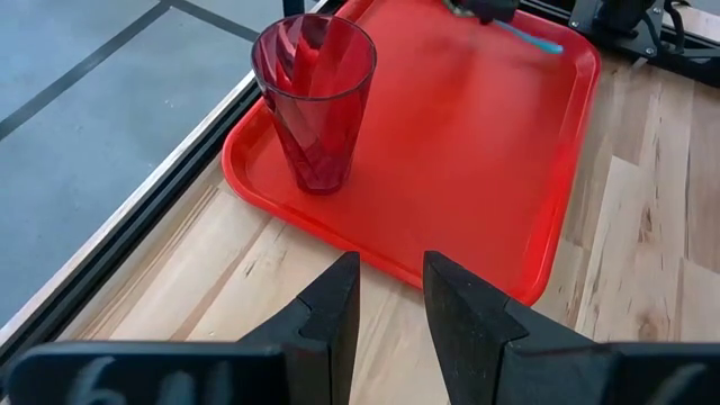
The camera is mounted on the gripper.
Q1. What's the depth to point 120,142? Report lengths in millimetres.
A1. That's 1382 millimetres.

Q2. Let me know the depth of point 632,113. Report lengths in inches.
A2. The depth is 19.1 inches.

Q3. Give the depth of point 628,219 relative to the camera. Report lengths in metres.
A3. That's 0.406 metres.

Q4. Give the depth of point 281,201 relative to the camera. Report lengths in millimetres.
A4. Roughly 381 millimetres.

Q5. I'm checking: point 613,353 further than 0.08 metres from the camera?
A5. no

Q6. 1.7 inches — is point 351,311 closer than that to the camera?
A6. no

